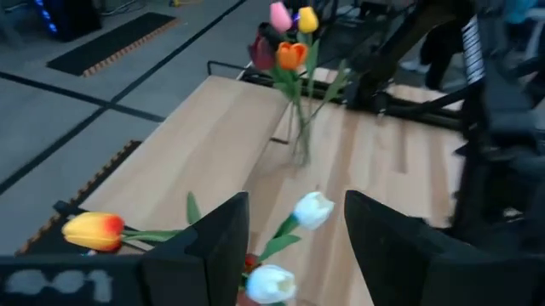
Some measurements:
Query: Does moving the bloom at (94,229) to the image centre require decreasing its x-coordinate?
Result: no
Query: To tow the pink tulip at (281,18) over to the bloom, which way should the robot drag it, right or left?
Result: left
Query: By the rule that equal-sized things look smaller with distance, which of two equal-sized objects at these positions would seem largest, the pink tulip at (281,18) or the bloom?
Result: the bloom
